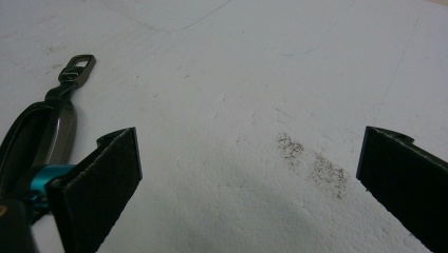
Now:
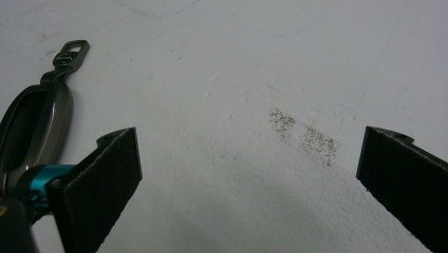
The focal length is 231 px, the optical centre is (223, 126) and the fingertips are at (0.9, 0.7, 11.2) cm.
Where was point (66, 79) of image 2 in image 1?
[71, 96]
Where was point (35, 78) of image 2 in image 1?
[40, 93]
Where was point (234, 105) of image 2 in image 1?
[241, 129]
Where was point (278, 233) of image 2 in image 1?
out of view
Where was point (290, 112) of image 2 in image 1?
[298, 138]
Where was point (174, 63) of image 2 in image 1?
[181, 81]
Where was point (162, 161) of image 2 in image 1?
[165, 182]
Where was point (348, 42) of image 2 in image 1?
[358, 64]
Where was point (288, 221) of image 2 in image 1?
out of view
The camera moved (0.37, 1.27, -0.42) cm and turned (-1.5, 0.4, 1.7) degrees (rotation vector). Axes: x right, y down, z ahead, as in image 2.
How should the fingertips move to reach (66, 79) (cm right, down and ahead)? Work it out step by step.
Same point in image 1: (71, 96)
Lens distortion: small
Without the rotation = (71, 96) rotated by (1.5, -0.4, -1.7) degrees = (67, 94)
Parallax in y = 94 - 79 = 15 px
Pixels from centre = 94 - 126 = -32 px
Depth = (focal length * move down - pixels from centre * move ahead) / parallax = (231 * 1.27 - (-32) * (-0.42)) / 15 = (293.37 - 13.44) / 15 = 279.93 / 15 = 18.7 cm
Right of the camera: about -12.9 cm
Down from the camera: about -3.8 cm
From the fingertips = (right, down, depth) - fingertips = (-12.9, -3.8, 18.7) - (0.9, 0.7, 11.2) = (-13.8, -4.5, 7.5) cm
Between the fingers? no
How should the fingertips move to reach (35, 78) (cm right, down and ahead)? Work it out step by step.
Same point in image 1: (40, 93)
Lens distortion: small
Without the rotation = (40, 93) rotated by (1.5, -0.4, -1.7) degrees = (36, 92)
Parallax in y = 92 - 78 = 14 px
Pixels from centre = 92 - 126 = -34 px
Depth = (focal length * move down - pixels from centre * move ahead) / parallax = (231 * 1.27 - (-34) * (-0.42)) / 14 = (293.37 - 14.28) / 14 = 279.09 / 14 = 19.9 cm
Right of the camera: about -16.4 cm
Down from the camera: about -4.2 cm
From the fingertips = (right, down, depth) - fingertips = (-16.4, -4.2, 19.9) - (0.9, 0.7, 11.2) = (-17.3, -4.9, 8.7) cm
Between the fingers? no
